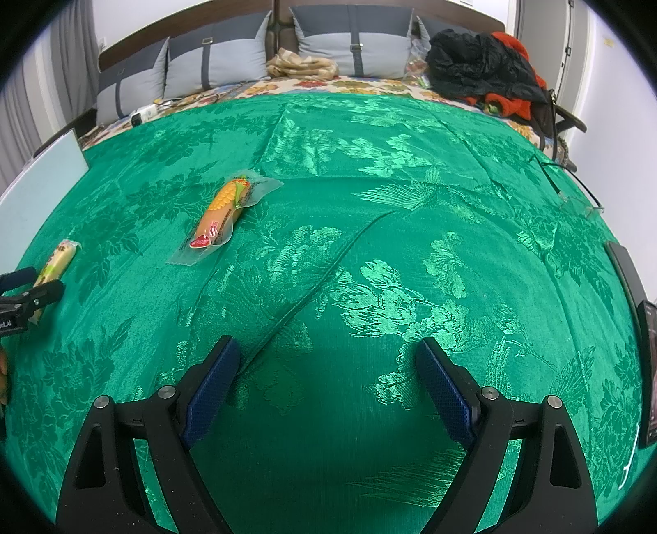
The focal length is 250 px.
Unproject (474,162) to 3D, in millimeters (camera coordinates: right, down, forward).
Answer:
(177, -130, 242)

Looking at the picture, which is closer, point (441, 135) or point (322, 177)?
point (322, 177)

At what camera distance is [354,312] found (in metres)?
0.130

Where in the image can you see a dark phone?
[649, 362]

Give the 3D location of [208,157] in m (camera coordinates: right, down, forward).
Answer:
(-0.134, -0.132, 0.248)

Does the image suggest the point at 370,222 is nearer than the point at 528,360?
No

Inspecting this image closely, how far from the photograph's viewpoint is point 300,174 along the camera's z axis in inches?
8.28

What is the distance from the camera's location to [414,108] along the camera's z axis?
1.194 ft

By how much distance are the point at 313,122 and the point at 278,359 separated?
0.301 metres

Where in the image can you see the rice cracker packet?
[56,263]

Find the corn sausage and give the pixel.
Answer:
(224, 212)

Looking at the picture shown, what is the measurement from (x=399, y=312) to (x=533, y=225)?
176 mm

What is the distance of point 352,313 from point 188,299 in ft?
0.314

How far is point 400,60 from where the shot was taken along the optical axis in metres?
0.834

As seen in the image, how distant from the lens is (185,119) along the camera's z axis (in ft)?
1.213

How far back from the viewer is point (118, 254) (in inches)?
6.28

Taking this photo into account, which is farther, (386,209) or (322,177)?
(322,177)

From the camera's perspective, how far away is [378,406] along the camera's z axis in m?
0.101

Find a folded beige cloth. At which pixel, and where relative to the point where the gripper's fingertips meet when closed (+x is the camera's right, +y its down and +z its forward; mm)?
(302,64), offset (-97, -915, 676)

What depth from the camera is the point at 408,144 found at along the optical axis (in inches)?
10.06

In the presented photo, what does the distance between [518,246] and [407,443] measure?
168mm
